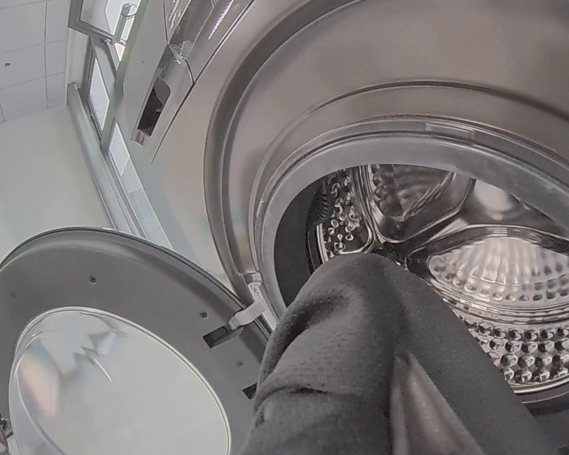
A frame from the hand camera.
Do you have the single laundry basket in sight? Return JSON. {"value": false}
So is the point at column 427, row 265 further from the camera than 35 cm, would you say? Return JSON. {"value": true}
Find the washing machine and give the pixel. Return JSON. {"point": [552, 29]}
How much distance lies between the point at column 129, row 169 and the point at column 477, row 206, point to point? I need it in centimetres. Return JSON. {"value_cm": 344.8}
